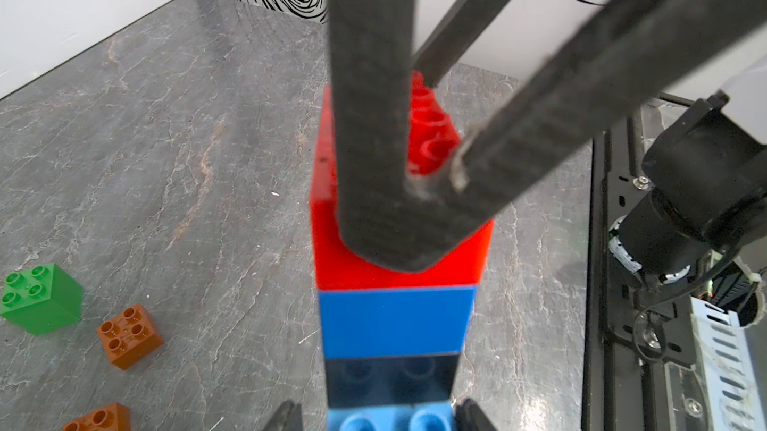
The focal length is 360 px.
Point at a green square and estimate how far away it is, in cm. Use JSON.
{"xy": [40, 298], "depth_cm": 26.2}
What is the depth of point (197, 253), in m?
0.335
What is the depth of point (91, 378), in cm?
26.7
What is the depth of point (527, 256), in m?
0.354
